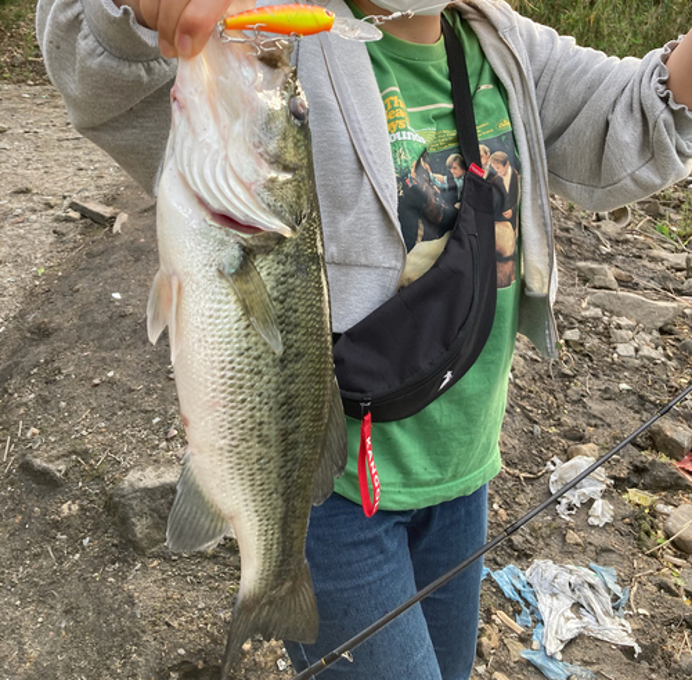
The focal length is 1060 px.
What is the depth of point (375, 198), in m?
0.98
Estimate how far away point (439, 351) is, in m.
1.02
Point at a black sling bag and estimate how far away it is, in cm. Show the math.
Pixel: (433, 301)
Edges: (389, 420), (456, 35)
Span in pixels = √((456 − 389)² + (420 − 35)²) = 391 px
Real span ≈ 37.3 cm
Distance from the camera = focal length × real span / span in pixels = 1060 × 37.3 / 391 = 101.1 cm
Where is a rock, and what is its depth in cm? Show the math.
Pixel: (637, 308)
Edges: (591, 298), (678, 315)
Span in pixels = √((678 − 591)² + (315 − 298)²) = 89 px
Real span ≈ 21.2 cm
Distance from the camera = focal length × real span / span in pixels = 1060 × 21.2 / 89 = 252.5 cm
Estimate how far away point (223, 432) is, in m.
0.89
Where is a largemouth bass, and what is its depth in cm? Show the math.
Pixel: (248, 328)
Edges: (231, 46), (265, 633)
Span in pixels = √((265 − 231)² + (633 − 46)²) = 588 px
Real span ≈ 48.8 cm
Distance from the camera = focal length × real span / span in pixels = 1060 × 48.8 / 588 = 88.0 cm
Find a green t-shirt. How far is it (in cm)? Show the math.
Pixel: (426, 213)
Edges: (443, 500), (447, 14)
Span in pixels = √((447 − 443)² + (500 − 14)²) = 486 px
Real span ≈ 48.7 cm
Distance from the camera = focal length × real span / span in pixels = 1060 × 48.7 / 486 = 106.2 cm
